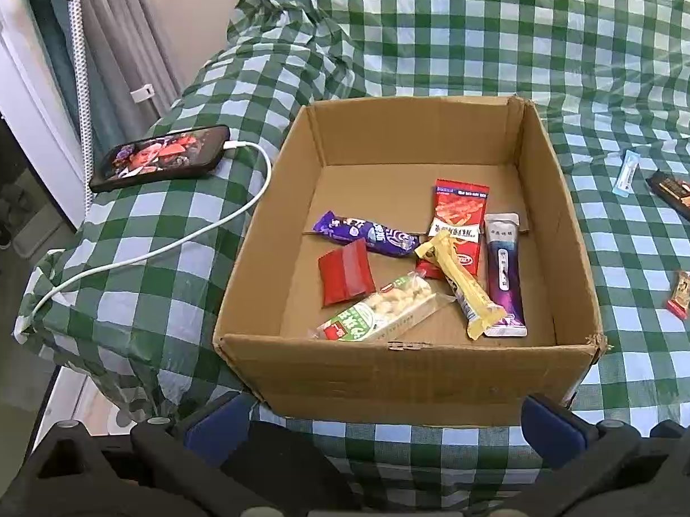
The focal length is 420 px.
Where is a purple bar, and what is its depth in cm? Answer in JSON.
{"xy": [366, 235], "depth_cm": 44.7}
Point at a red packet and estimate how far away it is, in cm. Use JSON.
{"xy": [346, 277], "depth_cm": 41.5}
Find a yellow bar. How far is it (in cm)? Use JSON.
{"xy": [465, 288], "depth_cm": 38.3}
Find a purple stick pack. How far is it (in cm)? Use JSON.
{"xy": [504, 276], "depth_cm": 40.4}
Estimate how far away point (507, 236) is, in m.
0.440
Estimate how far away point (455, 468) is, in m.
0.361
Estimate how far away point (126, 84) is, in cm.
68.0
